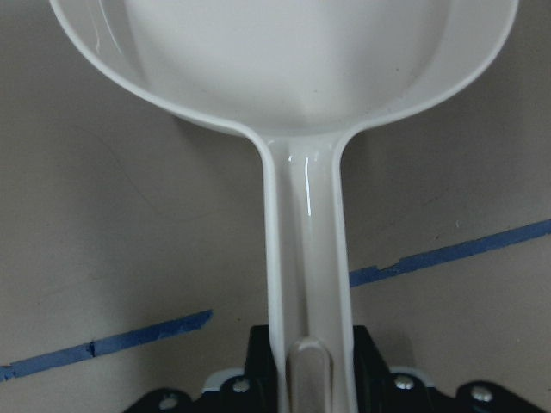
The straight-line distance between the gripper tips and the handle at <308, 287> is 29 mm.
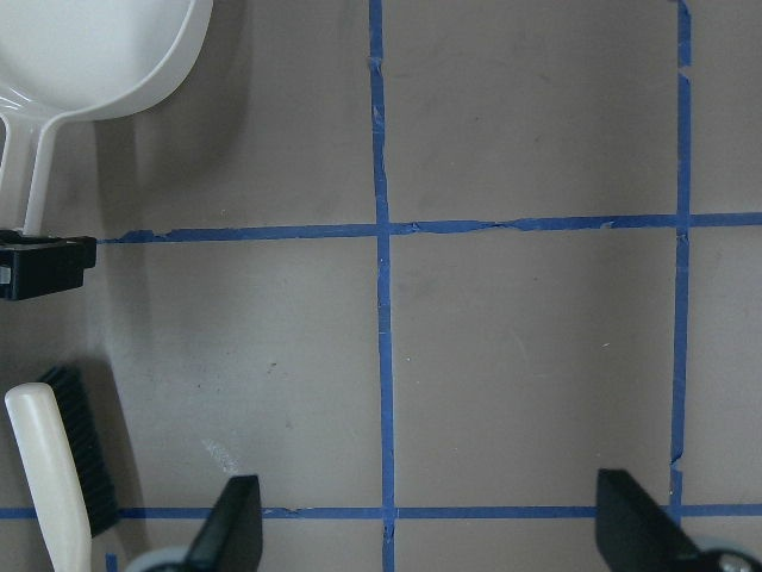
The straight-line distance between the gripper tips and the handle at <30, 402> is 380 mm.
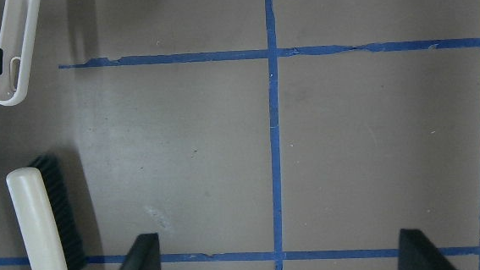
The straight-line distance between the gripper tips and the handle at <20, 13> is 362 mm.
